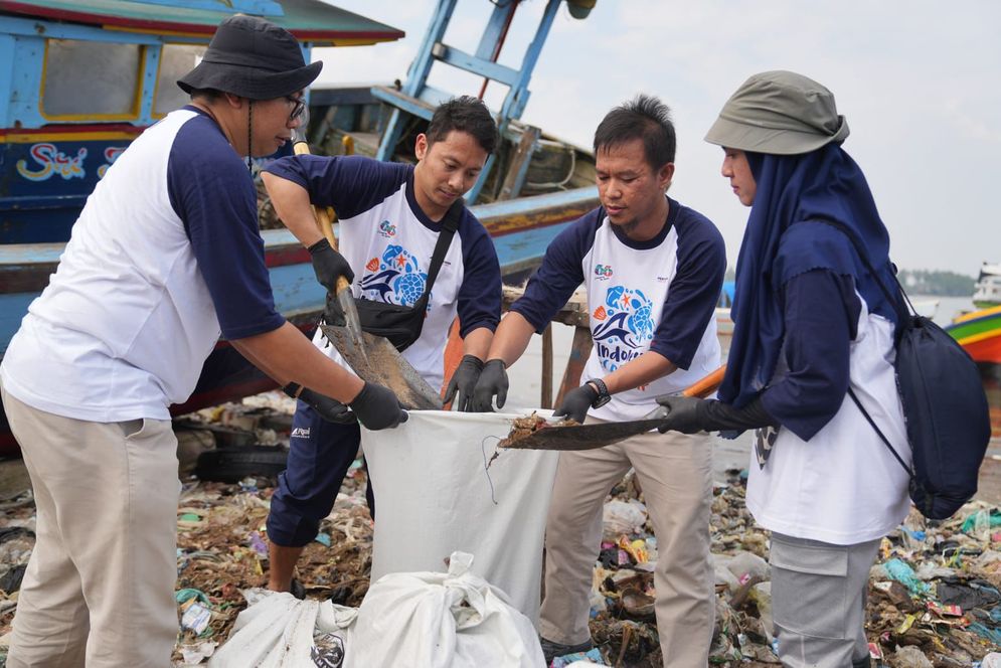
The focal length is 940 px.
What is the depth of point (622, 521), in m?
4.84
